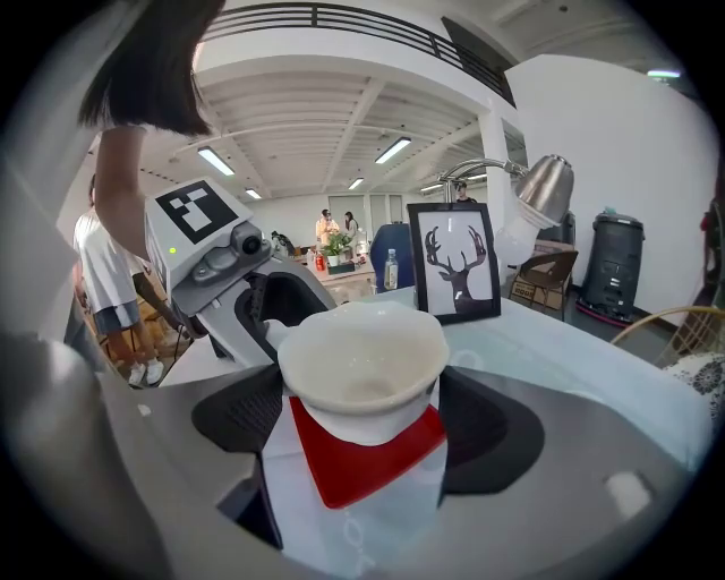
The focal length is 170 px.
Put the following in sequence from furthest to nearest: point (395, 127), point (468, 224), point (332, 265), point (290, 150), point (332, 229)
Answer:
point (332, 229) > point (290, 150) > point (395, 127) > point (332, 265) > point (468, 224)

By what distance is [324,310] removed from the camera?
16.1 centimetres

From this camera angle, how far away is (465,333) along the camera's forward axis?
227 mm

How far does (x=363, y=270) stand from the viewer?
63.43 inches

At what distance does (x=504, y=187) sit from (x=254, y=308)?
8.630ft

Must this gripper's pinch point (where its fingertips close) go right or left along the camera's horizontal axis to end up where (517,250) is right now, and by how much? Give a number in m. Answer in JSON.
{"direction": "right", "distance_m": 0.176}

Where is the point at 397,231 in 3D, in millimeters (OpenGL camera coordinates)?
(237, 349, -1083)

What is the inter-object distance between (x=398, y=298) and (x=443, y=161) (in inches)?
186.19

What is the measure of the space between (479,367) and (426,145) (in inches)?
164.89

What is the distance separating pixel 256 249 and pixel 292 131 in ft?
10.675

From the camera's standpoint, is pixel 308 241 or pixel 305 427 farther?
pixel 308 241

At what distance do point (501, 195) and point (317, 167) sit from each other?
3.889m

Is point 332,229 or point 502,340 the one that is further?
point 332,229

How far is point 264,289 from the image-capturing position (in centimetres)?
14.5

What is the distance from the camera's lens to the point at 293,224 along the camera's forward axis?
503.2 centimetres

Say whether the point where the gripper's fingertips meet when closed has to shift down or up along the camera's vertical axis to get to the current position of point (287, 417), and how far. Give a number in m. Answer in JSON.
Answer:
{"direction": "down", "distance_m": 0.077}

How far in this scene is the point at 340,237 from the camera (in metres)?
1.432

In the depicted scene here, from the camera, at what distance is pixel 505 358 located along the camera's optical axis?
0.163 meters

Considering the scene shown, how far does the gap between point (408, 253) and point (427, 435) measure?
99.6 centimetres

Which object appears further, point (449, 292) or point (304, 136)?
point (304, 136)

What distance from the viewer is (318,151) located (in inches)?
114.02

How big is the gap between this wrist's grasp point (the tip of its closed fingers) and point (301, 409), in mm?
86

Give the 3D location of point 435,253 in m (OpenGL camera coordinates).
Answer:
(0.119, 0.050, -0.258)

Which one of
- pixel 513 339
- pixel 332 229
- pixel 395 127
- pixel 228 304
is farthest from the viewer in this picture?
pixel 332 229

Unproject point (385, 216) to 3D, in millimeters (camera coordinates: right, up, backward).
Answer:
(819, 2241, -5391)

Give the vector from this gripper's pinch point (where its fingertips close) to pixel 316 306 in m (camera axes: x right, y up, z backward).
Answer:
(-0.036, 0.032, -0.056)

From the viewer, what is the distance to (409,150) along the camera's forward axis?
3068mm
